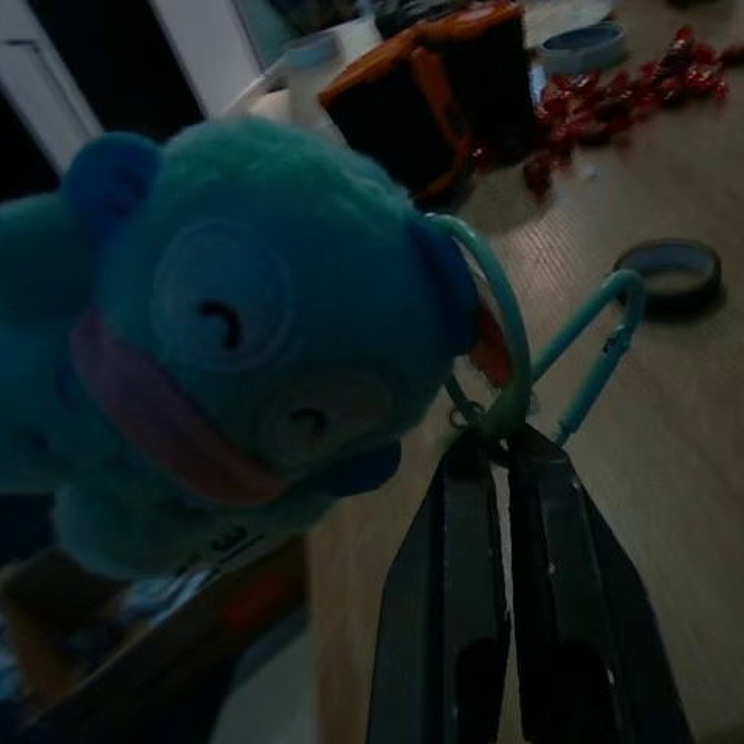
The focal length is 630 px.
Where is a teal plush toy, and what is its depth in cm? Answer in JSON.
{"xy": [208, 337], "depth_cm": 9.3}
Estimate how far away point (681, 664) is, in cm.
16.7
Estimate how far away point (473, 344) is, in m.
0.103
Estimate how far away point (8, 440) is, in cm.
10.0
